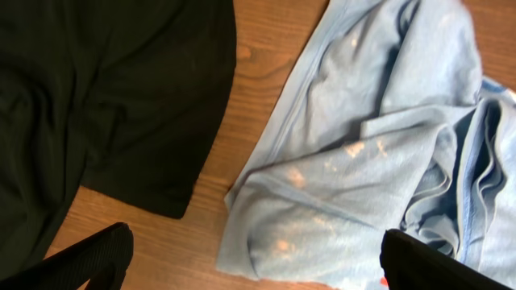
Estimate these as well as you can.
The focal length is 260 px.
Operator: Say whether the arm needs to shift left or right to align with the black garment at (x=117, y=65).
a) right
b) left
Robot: b) left
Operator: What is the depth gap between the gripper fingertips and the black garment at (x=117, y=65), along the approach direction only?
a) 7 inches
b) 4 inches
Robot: a) 7 inches
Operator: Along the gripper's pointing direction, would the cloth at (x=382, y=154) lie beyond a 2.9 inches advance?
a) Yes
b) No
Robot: a) Yes
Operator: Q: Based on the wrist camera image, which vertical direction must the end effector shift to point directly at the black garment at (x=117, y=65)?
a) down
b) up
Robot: b) up
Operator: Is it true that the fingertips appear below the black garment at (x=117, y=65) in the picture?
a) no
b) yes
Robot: b) yes
